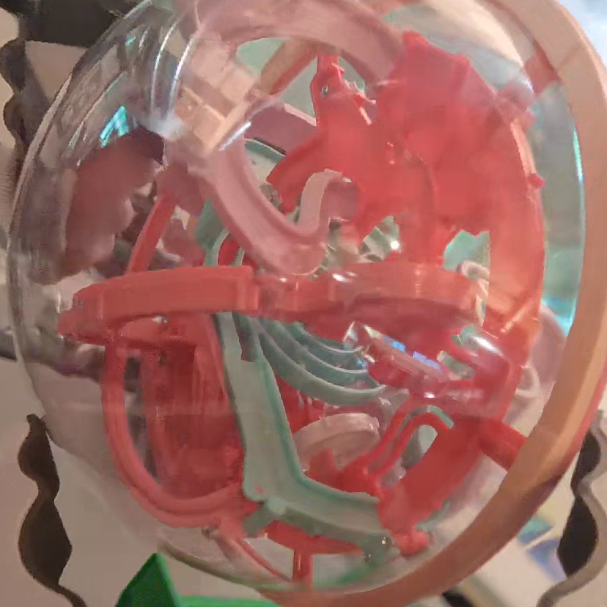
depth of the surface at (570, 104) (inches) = 5
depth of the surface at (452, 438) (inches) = 4
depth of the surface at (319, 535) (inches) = 4
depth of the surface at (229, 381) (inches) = 4
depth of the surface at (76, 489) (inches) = 23
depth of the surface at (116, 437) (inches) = 5
